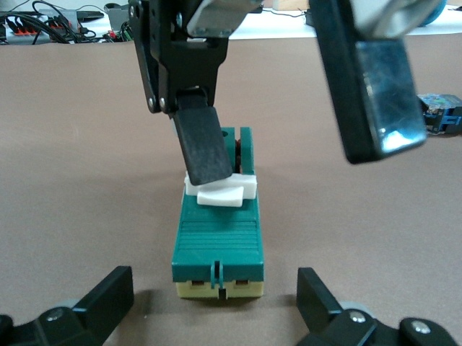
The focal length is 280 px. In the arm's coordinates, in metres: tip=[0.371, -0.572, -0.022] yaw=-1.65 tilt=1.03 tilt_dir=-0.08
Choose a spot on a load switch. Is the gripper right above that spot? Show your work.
Load switch: at (218, 238)
Going straight down, the gripper lands at: (215, 281)
Gap right in the picture ≈ 0.003 m
Gap up in the picture ≈ -0.003 m
Picture right, in the arm's axes = (cos(yaw), sin(yaw)) = (cos(-1.65), sin(-1.65)) = (-0.079, -0.997)
Picture up, in the arm's axes = (-sin(yaw), cos(yaw)) = (0.997, -0.079)
Move = gap right × picture right + gap up × picture up = 0.003 × (-0.079, -0.997) + (-0.003) × (0.997, -0.079) = (-0.003, -0.003) m
New position = tip + move = (0.371, -0.572) + (-0.003, -0.003) = (0.368, -0.575) m
Length of the move = √((-0.003)² + (-0.003)²) = 0.004 m
Lined up (within 0.02 m)? 0.004 < 0.02, so yes
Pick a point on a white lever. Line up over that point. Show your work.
White lever: at (221, 190)
Going straight down, the gripper lands at: (215, 281)
Gap right in the picture ≈ 0.005 m
Gap up in the picture ≈ 0.019 m
Picture right, in the arm's axes = (cos(yaw), sin(yaw)) = (cos(-1.65), sin(-1.65)) = (-0.079, -0.997)
Picture up, in the arm's axes = (-sin(yaw), cos(yaw)) = (0.997, -0.079)
Move = gap right × picture right + gap up × picture up = 0.005 × (-0.079, -0.997) + 0.019 × (0.997, -0.079) = (0.019, -0.006) m
New position = tip + move = (0.371, -0.572) + (0.019, -0.006) = (0.390, -0.578) m
Length of the move = √(0.019² + (-0.006)²) = 0.01992 m
Lined up before moving (within 0.02 m)? 0.01992 < 0.02, so yes
